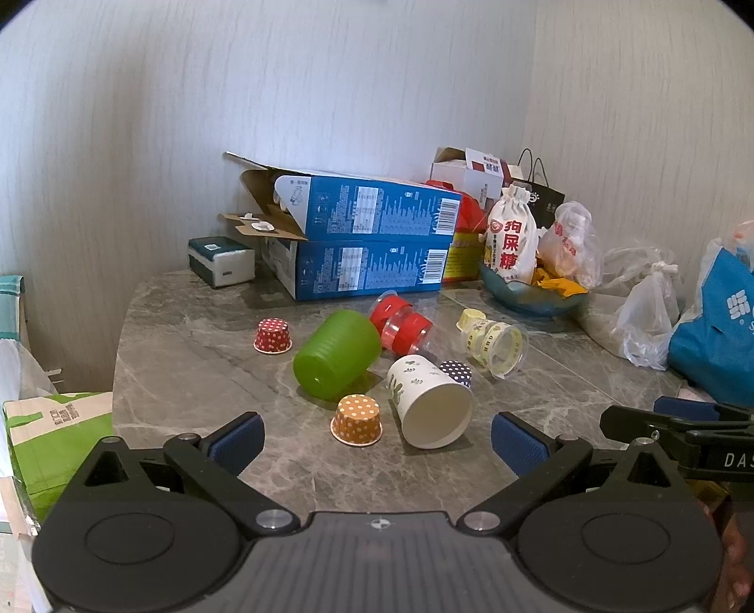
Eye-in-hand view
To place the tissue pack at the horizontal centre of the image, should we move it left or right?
right
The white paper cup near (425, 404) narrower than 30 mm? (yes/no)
No
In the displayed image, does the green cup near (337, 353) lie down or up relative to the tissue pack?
down
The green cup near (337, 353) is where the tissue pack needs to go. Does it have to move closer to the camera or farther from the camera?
closer
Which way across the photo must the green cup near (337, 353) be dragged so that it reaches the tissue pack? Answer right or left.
left
